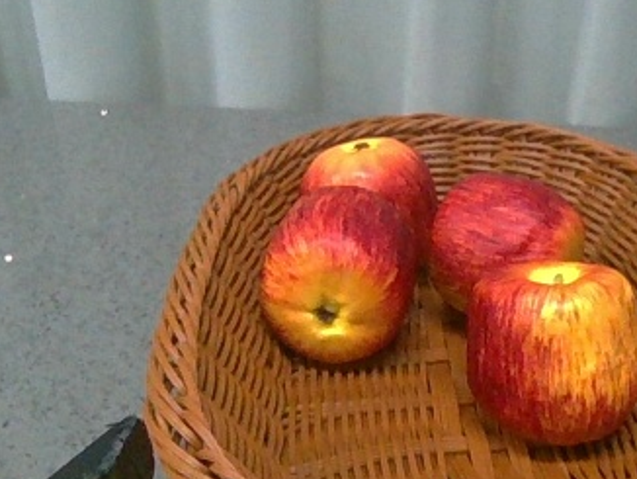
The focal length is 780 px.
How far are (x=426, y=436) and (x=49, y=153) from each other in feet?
1.318

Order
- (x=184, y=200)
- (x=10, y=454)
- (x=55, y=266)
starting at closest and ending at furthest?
(x=10, y=454) < (x=55, y=266) < (x=184, y=200)

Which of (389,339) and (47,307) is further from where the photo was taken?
(47,307)

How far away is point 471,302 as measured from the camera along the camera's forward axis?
11.29 inches

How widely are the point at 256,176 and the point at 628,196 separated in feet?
0.619

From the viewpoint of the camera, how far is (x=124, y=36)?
0.697m

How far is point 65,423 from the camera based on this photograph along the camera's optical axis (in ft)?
1.075

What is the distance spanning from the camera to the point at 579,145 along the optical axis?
41.8 cm

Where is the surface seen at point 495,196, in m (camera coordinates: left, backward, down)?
(-0.076, -0.329, -0.018)

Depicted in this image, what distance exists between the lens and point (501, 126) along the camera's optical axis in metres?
0.442

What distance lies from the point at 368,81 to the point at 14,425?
454 millimetres

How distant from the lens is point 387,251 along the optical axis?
312 mm

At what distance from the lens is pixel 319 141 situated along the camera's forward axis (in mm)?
427

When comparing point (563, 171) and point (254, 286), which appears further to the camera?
point (563, 171)

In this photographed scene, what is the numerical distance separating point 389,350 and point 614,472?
4.40 inches

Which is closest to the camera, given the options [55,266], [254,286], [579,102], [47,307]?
[254,286]

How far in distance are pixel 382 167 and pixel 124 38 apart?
41.0 cm

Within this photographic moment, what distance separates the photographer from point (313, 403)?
12.43 inches

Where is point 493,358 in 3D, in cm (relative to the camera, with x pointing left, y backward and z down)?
(-6.2, -26.9, 4.2)

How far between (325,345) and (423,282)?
0.295ft

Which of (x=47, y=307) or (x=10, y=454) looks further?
(x=47, y=307)

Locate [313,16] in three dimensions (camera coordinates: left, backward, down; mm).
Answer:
(3, -673, -189)

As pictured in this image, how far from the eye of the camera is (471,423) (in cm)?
30.3
